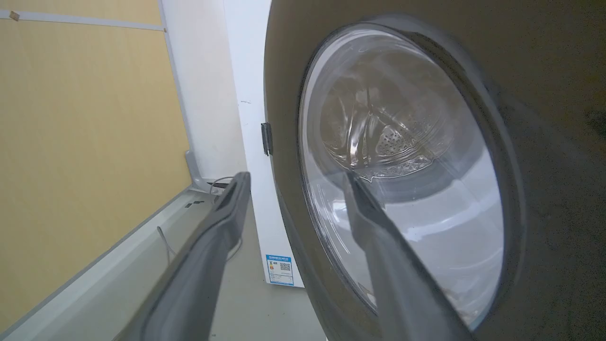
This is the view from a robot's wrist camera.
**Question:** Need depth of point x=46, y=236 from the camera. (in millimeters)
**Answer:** Around 583 millimeters.

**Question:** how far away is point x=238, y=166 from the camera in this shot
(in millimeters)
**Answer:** 1125 millimeters.

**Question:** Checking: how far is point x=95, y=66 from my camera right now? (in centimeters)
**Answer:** 66.1 centimeters or so.

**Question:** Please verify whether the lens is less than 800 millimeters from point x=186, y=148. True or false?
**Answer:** False.

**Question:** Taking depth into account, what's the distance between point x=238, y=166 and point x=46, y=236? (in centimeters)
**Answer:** Straight line: 68.9 centimeters.

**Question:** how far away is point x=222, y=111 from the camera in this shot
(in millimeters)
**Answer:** Roughly 1014 millimeters.

